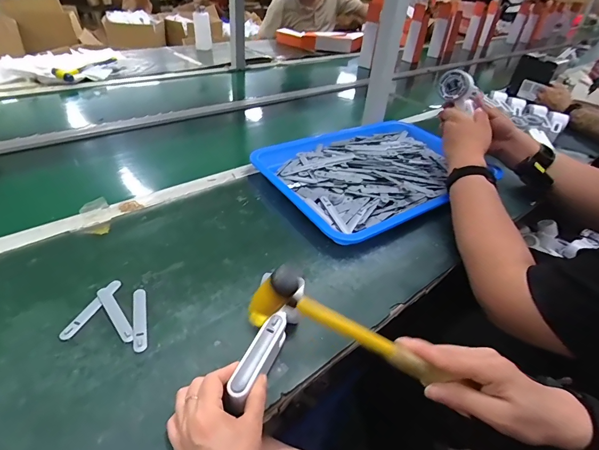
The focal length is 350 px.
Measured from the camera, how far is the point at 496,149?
0.76 meters

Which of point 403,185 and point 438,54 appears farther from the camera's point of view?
point 438,54

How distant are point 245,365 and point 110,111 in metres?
2.11

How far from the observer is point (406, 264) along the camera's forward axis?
0.57 m

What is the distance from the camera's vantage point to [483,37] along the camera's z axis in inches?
85.56

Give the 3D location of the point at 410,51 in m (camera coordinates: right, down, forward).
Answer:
(0.536, -0.837, 1.691)

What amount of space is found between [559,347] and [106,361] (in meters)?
0.55

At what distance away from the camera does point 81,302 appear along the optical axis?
45.5 centimetres

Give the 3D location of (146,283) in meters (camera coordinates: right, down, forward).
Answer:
(-0.215, 0.082, 0.493)

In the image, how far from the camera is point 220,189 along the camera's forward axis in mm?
690

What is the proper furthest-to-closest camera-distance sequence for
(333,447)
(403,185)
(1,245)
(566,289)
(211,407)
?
(333,447) → (403,185) → (1,245) → (566,289) → (211,407)

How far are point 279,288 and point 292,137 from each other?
6.873ft

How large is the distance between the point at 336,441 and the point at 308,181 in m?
0.70

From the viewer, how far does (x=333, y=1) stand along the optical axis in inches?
81.69

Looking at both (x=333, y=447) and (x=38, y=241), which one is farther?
(x=333, y=447)

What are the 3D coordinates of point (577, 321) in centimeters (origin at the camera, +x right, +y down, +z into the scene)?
(32.5, 11.3, 41.0)

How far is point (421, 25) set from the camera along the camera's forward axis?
161.2 cm

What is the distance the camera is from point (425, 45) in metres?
1.92

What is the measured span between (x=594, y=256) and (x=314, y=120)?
6.086ft

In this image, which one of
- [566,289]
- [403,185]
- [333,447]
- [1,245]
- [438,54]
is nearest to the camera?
[566,289]

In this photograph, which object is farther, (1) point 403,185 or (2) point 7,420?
(1) point 403,185

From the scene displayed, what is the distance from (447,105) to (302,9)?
1.78 meters

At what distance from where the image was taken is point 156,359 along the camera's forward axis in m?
0.41
